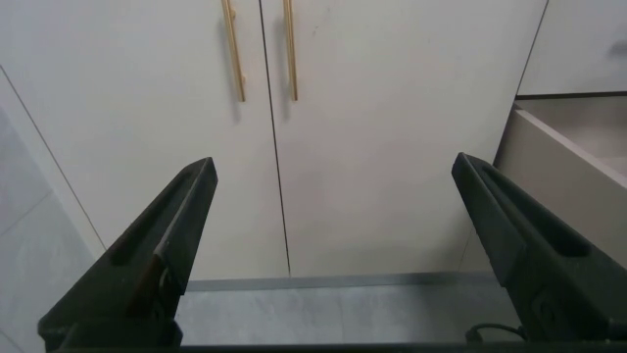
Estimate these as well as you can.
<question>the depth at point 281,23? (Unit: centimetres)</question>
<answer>44.1</answer>
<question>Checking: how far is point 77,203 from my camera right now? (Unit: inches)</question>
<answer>24.1</answer>
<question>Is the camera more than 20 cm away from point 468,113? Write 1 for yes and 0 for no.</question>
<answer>1</answer>
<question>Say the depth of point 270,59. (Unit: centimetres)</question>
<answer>46.9</answer>
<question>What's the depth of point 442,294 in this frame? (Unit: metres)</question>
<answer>0.823</answer>
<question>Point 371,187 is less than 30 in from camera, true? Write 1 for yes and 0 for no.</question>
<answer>1</answer>
